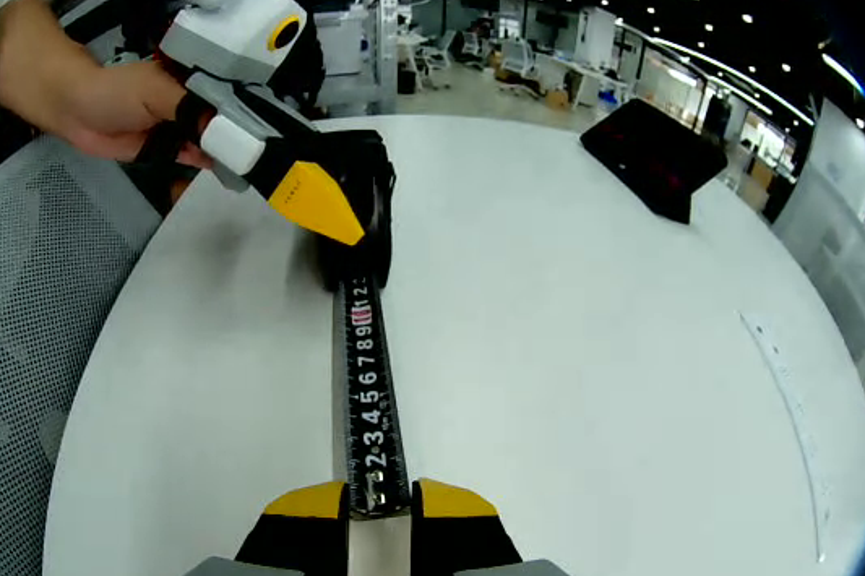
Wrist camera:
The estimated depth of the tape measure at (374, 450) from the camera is 12.3 cm.
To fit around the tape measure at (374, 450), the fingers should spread 2.0 cm.
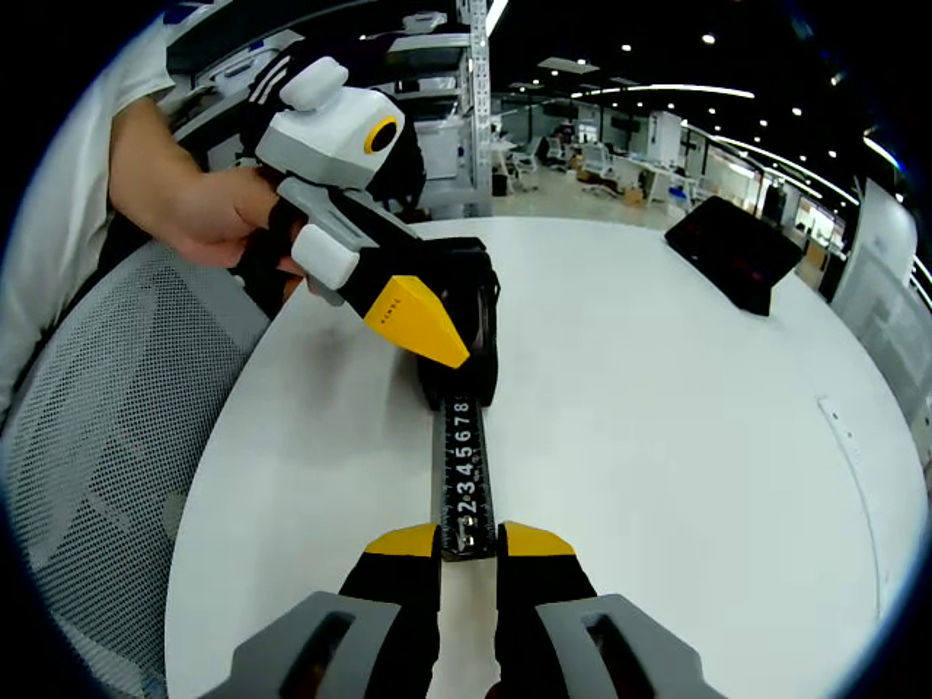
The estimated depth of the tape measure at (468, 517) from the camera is 11.4 cm.
